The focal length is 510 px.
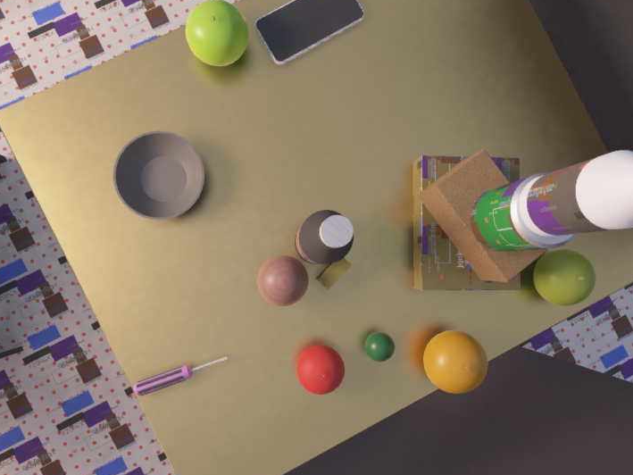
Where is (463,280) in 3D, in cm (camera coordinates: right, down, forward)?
(19.4, 5.7, 67.8)

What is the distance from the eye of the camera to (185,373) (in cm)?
66.5

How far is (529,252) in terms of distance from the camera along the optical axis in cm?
60.7

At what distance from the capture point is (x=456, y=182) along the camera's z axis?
604mm

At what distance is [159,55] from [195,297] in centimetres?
33.5

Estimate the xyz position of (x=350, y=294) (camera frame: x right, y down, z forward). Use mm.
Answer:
(47, 78, 707)

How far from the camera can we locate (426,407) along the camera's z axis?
136.2 cm

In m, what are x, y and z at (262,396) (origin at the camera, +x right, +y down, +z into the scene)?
(-0.072, 0.215, 0.689)

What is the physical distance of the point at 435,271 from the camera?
675 mm

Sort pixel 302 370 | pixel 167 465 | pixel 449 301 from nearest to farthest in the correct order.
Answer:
pixel 302 370 < pixel 449 301 < pixel 167 465

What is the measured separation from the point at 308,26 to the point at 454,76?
21.9 centimetres

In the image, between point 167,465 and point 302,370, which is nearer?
point 302,370

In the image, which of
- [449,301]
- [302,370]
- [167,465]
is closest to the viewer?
[302,370]

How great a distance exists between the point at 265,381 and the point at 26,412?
41.38 inches

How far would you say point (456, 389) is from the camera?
0.649 meters

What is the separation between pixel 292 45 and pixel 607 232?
52.1 cm

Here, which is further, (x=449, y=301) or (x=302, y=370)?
(x=449, y=301)

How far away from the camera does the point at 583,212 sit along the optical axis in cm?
40.0

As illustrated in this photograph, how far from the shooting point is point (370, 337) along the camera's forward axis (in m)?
0.680

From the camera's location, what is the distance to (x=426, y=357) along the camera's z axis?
26.31 inches

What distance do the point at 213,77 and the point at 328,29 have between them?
0.565 feet

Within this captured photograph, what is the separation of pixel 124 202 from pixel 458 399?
3.304ft
